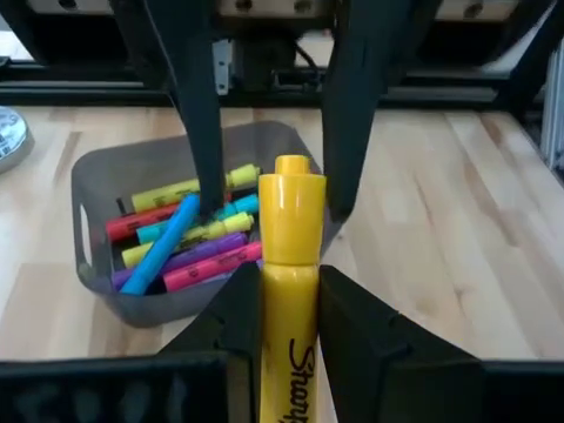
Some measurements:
nearer the camera, the yellow marker seen at (x=290, y=254) or the point at (x=431, y=281):
The yellow marker seen at (x=290, y=254).
estimated depth of the point at (x=150, y=165):
342 mm.
the point at (x=344, y=80) z-depth:
108 mm.
the point at (x=387, y=195) range from camera:
427 mm.
the point at (x=539, y=281) vs the point at (x=532, y=179) closest:
The point at (x=539, y=281).
the yellow marker seen at (x=290, y=254) to the point at (x=387, y=195) straight line:
352 mm.
the point at (x=242, y=267) z distance from camera:
102 mm.
